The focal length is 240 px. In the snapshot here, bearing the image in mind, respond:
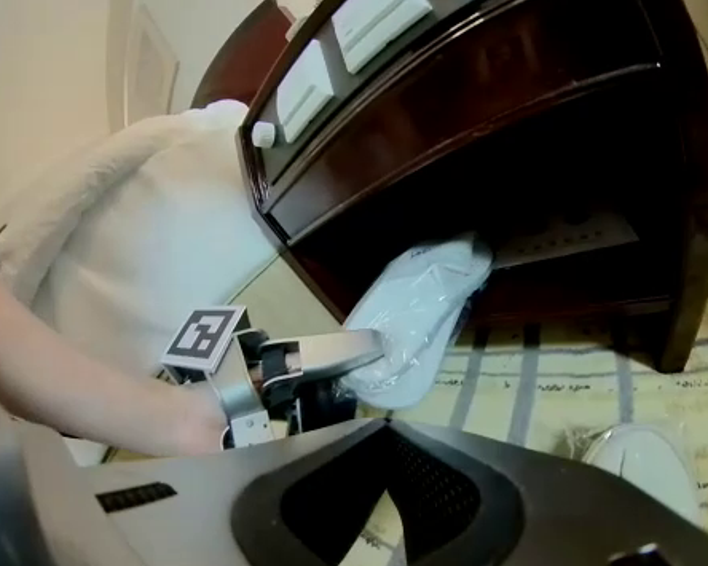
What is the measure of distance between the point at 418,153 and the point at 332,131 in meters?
0.089

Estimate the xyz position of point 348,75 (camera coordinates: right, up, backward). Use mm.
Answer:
(-10, 190, -185)

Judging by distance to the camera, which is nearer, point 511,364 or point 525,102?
point 525,102

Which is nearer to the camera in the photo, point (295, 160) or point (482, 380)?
point (295, 160)

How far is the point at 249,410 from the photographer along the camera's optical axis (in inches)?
6.33

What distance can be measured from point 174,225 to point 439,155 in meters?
0.373

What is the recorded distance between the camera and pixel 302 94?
8.65 inches

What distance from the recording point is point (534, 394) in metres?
0.238

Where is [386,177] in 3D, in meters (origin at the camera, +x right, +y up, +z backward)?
(0.029, 0.099, -0.215)

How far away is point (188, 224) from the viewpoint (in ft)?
1.119

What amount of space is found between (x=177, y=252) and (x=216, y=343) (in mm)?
233

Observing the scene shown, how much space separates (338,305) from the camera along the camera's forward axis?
42.6 cm

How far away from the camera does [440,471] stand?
0.205ft

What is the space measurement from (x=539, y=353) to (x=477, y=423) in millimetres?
136

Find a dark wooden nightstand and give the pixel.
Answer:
[546,75]

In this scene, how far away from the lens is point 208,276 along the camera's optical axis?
352 millimetres

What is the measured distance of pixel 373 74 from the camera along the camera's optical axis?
0.167m

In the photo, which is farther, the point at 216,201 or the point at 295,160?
the point at 216,201
